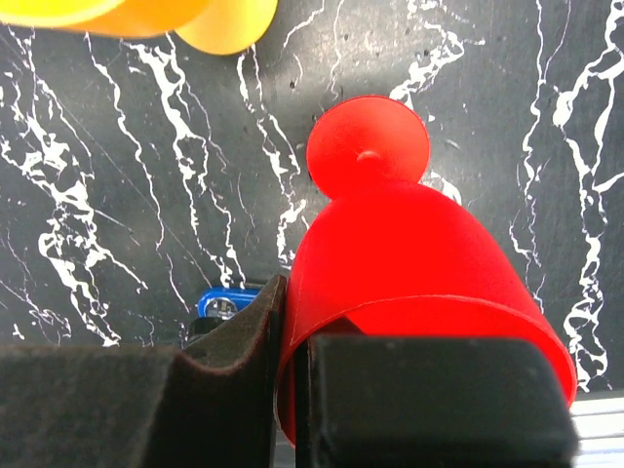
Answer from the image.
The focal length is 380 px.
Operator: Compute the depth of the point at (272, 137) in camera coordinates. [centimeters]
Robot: 26 cm
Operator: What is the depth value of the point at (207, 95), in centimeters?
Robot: 26 cm
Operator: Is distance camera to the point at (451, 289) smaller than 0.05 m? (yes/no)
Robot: no
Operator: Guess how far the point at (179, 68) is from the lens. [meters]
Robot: 0.25 m
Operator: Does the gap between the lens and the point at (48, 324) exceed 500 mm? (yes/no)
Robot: no
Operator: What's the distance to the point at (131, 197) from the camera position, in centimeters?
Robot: 28 cm
